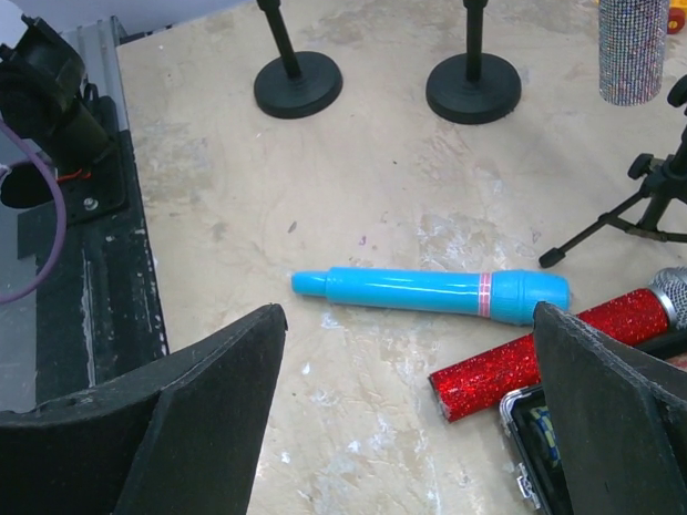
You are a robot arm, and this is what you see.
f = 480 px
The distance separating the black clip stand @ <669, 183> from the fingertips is 298 millimeters.
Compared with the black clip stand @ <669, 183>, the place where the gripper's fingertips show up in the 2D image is lower.
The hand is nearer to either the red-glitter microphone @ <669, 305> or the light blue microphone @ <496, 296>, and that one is the light blue microphone.
